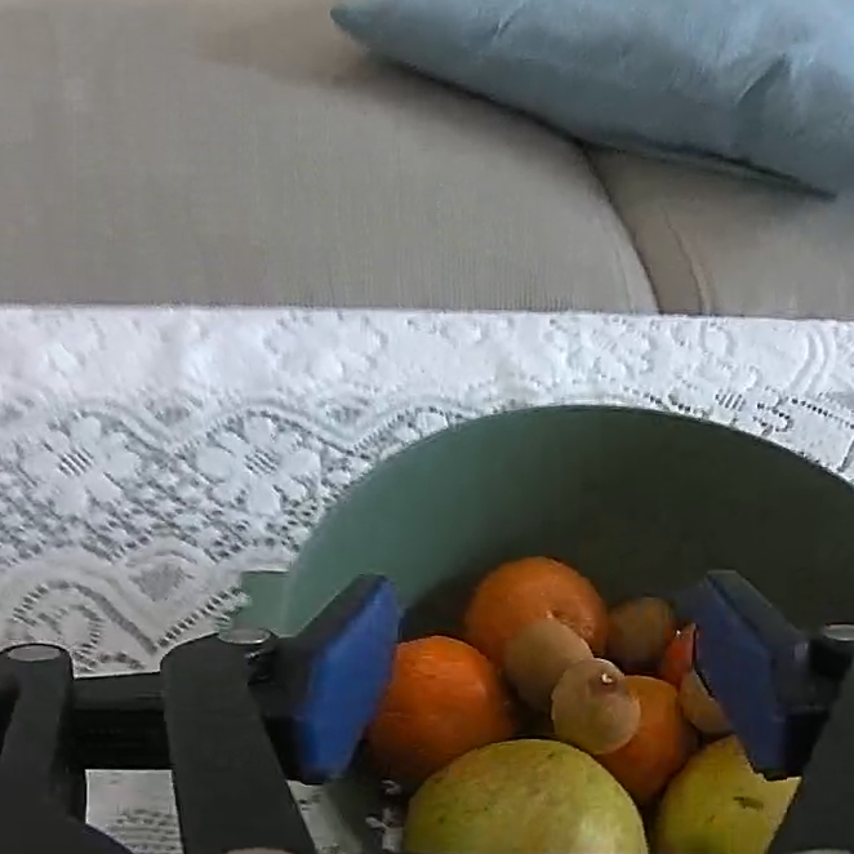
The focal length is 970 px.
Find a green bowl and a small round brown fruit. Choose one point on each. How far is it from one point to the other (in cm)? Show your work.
Green bowl: at (650, 502), depth ≈ 32.0 cm
Small round brown fruit: at (592, 699), depth ≈ 24.1 cm
Offset across the image ≈ 4.7 cm
Depth offset = 32.0 - 24.1 = 7.9 cm
Distance = √(offset across the image² + depth offset²) = √(4.7² + 7.9²) = 9.2 cm
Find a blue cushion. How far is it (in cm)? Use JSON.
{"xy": [636, 41], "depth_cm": 65.4}
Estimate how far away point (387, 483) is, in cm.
26.9
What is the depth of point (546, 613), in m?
0.287
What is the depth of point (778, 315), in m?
0.598
